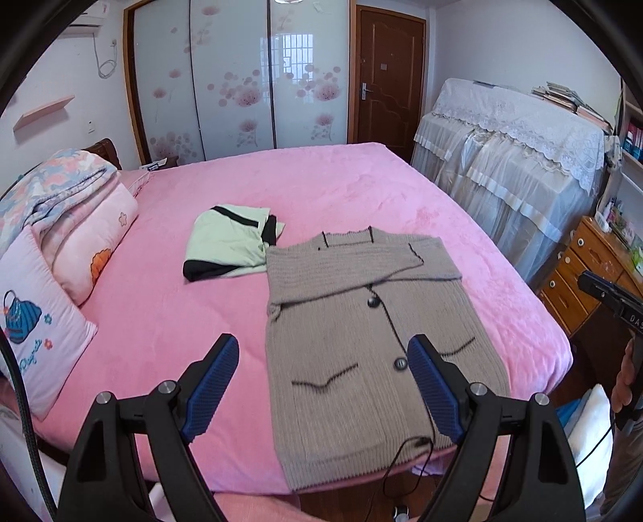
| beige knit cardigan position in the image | (362, 333) |
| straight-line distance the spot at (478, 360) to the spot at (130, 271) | 103.3 centimetres |
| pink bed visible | yes |
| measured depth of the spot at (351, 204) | 91.3 centimetres |
